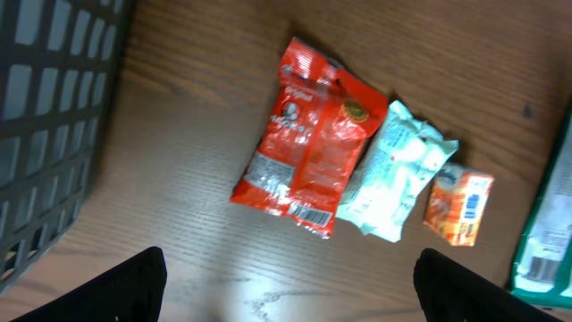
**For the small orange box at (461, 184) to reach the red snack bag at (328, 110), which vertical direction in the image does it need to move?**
Up

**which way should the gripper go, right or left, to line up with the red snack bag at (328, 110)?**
Right

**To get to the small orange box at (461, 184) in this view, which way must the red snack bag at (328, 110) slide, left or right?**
Right

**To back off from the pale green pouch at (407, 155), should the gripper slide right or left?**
Left

